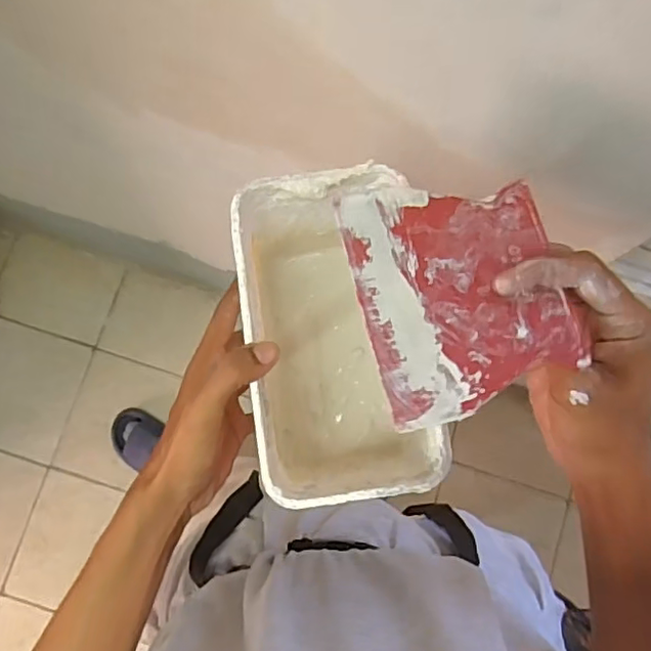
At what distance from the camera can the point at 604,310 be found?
0.318 metres

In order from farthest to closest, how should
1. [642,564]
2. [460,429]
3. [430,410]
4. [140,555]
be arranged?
[460,429] > [140,555] > [642,564] > [430,410]

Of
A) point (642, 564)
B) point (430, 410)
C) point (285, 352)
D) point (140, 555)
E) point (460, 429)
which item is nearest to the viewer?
point (430, 410)

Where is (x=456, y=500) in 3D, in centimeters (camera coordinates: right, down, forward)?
(29.6, 39.6, 141.6)

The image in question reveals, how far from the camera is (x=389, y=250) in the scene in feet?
1.058

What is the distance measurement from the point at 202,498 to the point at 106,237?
128.2cm

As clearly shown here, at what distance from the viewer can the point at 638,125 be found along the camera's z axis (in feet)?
1.559

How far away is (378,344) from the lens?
1.011 feet

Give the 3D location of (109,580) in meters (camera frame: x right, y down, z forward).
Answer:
(-0.129, 0.152, 0.373)

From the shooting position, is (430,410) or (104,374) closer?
(430,410)

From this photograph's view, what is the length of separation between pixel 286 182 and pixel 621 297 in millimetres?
202

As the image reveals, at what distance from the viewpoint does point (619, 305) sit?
12.40 inches

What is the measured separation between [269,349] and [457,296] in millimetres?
113

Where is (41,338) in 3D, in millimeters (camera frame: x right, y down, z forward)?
(-709, 32, 1567)

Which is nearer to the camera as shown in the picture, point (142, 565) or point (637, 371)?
point (637, 371)

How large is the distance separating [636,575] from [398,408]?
6.73 inches

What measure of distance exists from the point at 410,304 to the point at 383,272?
2.2 centimetres

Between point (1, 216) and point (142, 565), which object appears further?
point (1, 216)

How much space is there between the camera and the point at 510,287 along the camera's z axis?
1.020 feet

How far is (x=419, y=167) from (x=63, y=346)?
1.219 metres

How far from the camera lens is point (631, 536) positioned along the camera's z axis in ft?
1.118

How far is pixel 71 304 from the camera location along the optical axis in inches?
62.09

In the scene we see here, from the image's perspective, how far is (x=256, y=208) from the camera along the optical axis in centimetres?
40.8
